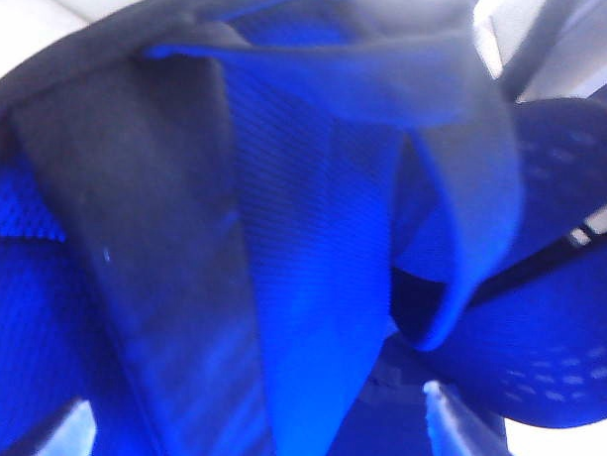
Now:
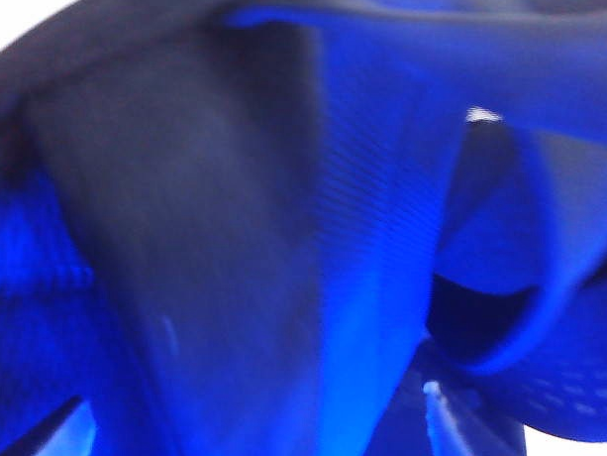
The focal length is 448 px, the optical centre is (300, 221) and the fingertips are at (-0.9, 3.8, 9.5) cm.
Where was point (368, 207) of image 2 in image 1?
[306, 200]
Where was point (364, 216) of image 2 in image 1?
[303, 207]
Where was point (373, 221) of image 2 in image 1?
[314, 212]
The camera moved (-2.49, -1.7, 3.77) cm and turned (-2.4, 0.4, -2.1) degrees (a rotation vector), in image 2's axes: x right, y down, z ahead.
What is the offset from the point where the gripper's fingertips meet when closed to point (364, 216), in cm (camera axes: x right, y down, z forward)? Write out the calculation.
In image 1: (303, 207)
Lens distortion: small
With the camera's turn undone = (303, 207) rotated by (2.4, -0.4, 2.1) degrees = (301, 188)
Disparity in x = 301 - 364 = -63 px
Pixels from centre = 301 - 300 = 1 px
Depth = (focal length * move right - pixels from centre * move ahead) / disparity = (448 * (-2.49) - 1 * 3.77) / (-63) = (-1115.52 - 3.77) / (-63) = -1119.29 / (-63) = 17.8 cm
Right of the camera = (x - centre x) * depth / focal length = (364 - 300) * 17.8 / 448 = 2.5 cm
Down from the camera = (y - centre y) * depth / focal length = (216 - 221) * 17.8 / 448 = -0.2 cm
From the fingertips = (right, down, depth) - fingertips = (2.5, -0.2, 17.8) - (-0.9, 3.8, 9.5) = (3.4, -4.0, 8.3) cm
If I closed now, would that point be between the fingertips? no
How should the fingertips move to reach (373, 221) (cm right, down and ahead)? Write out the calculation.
In image 1: (314, 212)
Lens distortion: small
With the camera's turn undone = (314, 212) rotated by (2.4, -0.4, 2.1) degrees = (312, 194)
Disparity in x = 312 - 373 = -61 px
Pixels from centre = 312 - 300 = 12 px
Depth = (focal length * move right - pixels from centre * move ahead) / disparity = (448 * (-2.49) - 12 * 3.77) / (-61) = (-1115.52 - 45.24) / (-61) = -1160.76 / (-61) = 19.0 cm
Right of the camera = (x - centre x) * depth / focal length = (373 - 300) * 19.0 / 448 = 3.1 cm
Down from the camera = (y - centre y) * depth / focal length = (221 - 221) * 19.0 / 448 = 0.0 cm
From the fingertips = (right, down, depth) - fingertips = (3.1, 0.0, 19.0) - (-0.9, 3.8, 9.5) = (4.0, -3.8, 9.5) cm
If I closed now, would that point be between the fingertips? no
